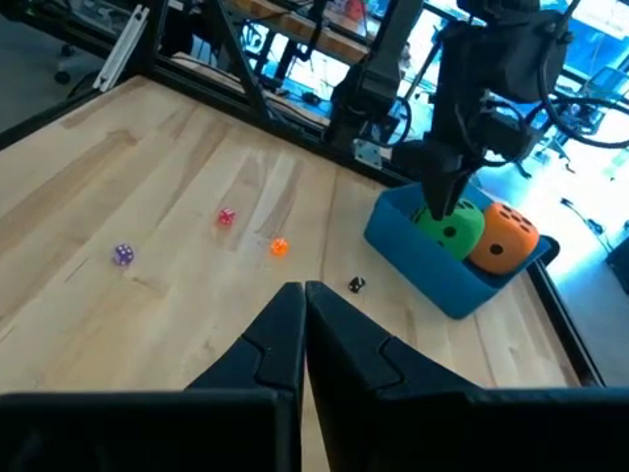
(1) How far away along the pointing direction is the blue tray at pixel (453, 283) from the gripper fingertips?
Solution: Around 35 cm forward.
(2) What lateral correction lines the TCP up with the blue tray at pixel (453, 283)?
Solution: About 20 cm right, I think.
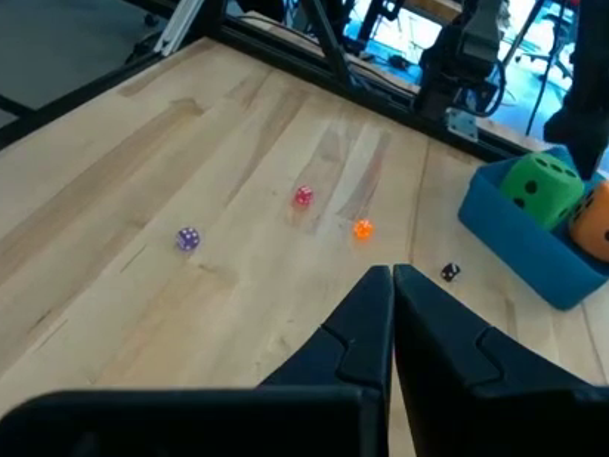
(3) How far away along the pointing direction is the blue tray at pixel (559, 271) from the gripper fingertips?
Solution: Around 35 cm forward.
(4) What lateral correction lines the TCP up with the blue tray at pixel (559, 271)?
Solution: About 20 cm right, I think.
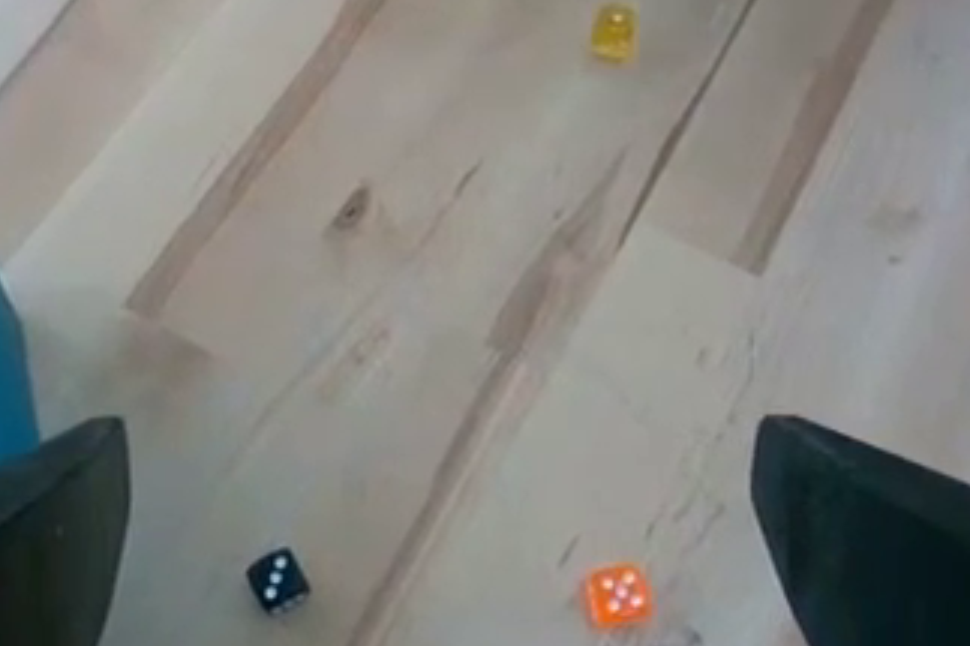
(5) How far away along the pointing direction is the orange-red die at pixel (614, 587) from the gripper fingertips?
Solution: Around 13 cm forward.
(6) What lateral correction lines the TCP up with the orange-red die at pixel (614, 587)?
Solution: About 6 cm right, I think.
